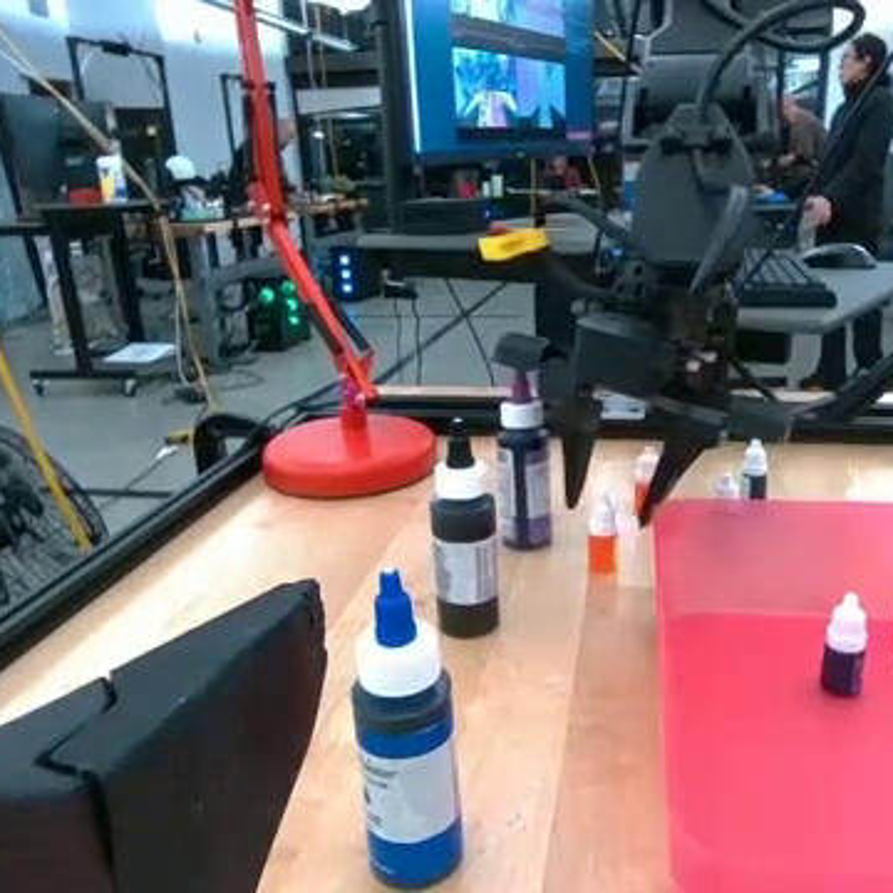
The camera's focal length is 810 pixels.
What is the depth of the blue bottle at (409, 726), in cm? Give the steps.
Actual size ≈ 3.2 cm
Endpoints: (357, 732), (451, 723)
Apparent size = √((451 - 357)² + (732 - 723)²) = 94 px
Depth = focal length × actual size / apparent size = 810 × 3.2 / 94 = 27.6 cm
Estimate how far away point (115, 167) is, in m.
3.522
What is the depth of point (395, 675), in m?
0.264
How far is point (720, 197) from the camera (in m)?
0.385
